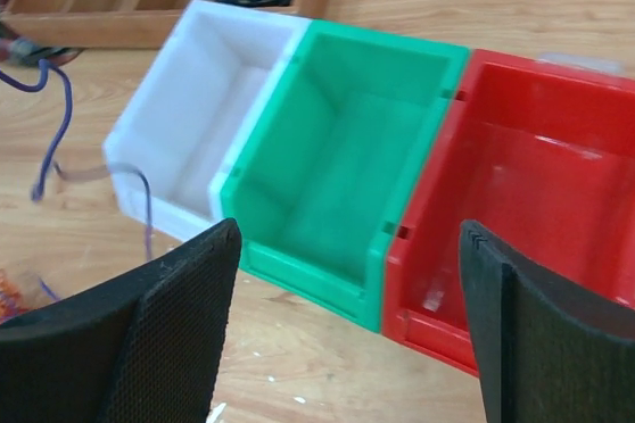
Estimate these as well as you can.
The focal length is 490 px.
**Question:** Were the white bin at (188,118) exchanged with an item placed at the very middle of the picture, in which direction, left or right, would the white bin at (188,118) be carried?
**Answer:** right

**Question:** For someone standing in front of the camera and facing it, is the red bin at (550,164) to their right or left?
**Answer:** left

